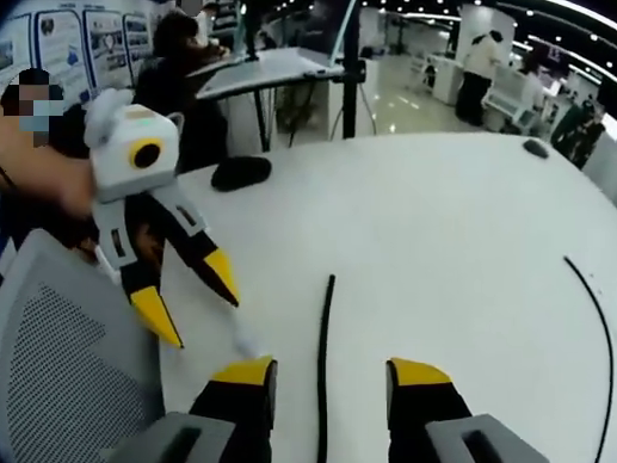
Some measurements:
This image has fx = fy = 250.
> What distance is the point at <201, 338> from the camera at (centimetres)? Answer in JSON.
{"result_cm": 21.7}
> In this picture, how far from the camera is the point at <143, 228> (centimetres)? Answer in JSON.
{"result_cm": 20.4}
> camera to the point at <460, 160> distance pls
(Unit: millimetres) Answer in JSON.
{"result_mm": 439}
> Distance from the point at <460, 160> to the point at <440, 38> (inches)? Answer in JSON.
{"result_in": 209.9}
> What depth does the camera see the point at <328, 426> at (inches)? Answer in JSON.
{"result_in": 6.2}
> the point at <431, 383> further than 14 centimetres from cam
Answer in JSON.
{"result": false}
